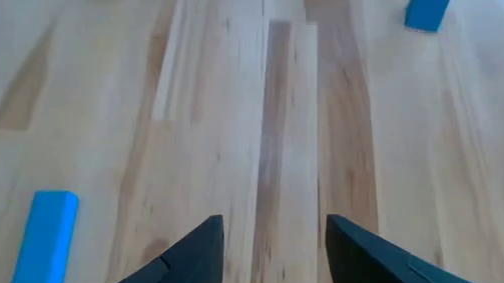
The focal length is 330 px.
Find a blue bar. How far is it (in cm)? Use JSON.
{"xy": [43, 254], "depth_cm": 20.2}
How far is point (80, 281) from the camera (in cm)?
21.1
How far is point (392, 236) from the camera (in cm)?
22.8
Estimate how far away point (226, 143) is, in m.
0.251
